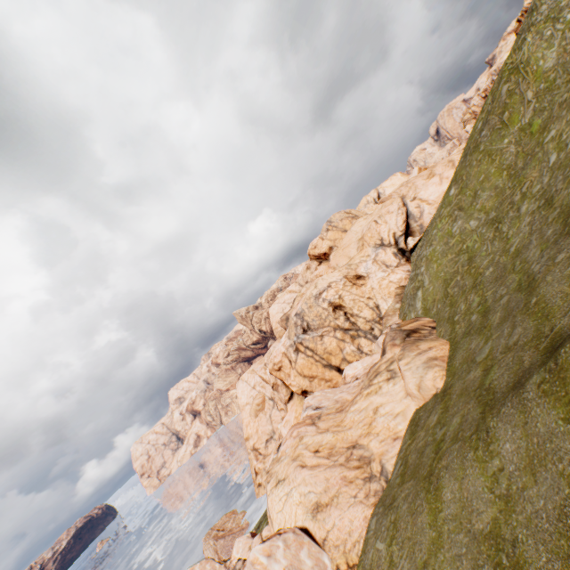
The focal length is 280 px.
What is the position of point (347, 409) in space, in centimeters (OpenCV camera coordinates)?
(533, 1054, 2417)

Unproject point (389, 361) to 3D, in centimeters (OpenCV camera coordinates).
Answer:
(894, 650, 2434)

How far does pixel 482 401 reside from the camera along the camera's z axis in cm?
1146

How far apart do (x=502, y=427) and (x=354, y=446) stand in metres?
12.6

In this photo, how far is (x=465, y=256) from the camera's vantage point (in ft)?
84.1

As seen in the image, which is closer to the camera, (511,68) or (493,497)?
(493,497)

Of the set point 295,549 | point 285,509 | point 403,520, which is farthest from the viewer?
point 285,509

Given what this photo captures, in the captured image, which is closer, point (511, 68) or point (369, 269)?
point (511, 68)

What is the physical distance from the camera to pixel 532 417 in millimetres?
7930

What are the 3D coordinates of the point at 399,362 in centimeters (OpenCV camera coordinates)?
(848, 578, 2112)

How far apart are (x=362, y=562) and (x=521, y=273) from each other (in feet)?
55.5

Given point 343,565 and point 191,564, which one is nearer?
point 343,565

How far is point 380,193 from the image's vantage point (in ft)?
248

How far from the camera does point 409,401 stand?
20.1 metres

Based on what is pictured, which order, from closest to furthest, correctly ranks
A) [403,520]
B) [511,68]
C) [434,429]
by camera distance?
[403,520] < [434,429] < [511,68]

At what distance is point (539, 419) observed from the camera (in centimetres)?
766

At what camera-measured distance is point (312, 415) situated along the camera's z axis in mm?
26453

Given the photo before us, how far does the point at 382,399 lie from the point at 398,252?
2795cm

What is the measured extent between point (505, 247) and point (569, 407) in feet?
55.2

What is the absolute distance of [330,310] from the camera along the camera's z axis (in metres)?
43.0

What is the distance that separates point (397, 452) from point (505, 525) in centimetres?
1027

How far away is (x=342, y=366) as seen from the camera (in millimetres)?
41844

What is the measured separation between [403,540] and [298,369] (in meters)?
34.4
